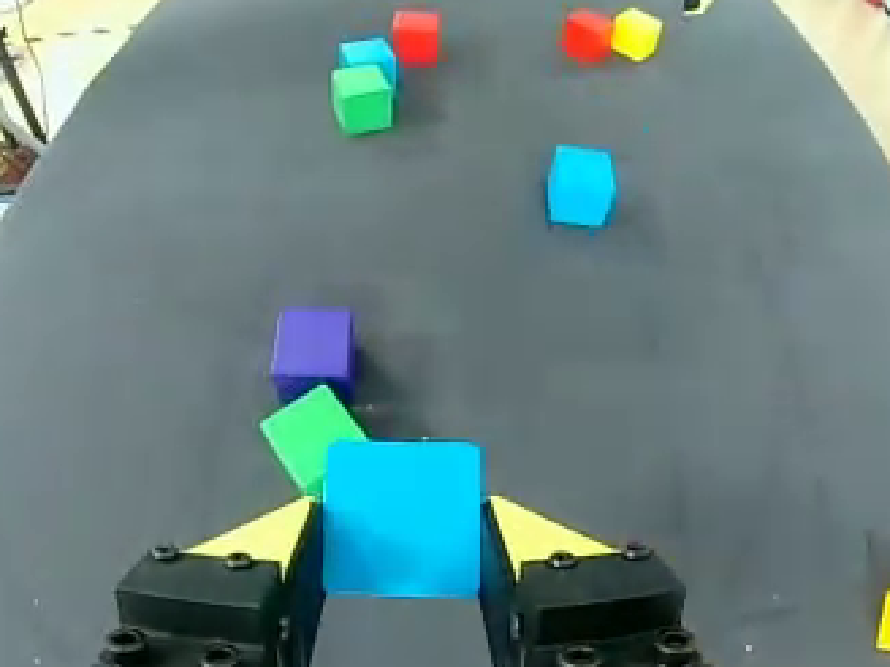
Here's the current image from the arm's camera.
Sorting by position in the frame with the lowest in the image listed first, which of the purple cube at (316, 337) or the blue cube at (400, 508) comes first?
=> the blue cube
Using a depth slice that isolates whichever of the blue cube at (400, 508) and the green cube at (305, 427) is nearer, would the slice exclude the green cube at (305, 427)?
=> yes
